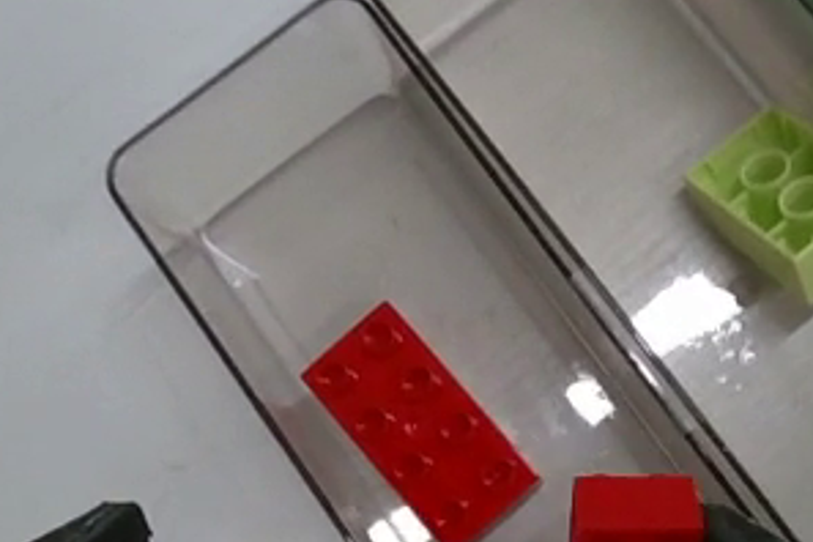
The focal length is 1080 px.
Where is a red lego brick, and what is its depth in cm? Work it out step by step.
Position in the image: (381, 384)
Opposite edges: (342, 340), (497, 518)
Size in the image = √((497 - 342)² + (518 - 340)²) = 236 px
Real size ≈ 6.3 cm
Distance = focal length · real size / size in the image = 1080 · 6.3 / 236 = 28.8 cm
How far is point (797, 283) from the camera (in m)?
0.267
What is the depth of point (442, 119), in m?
0.309
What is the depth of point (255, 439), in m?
0.309
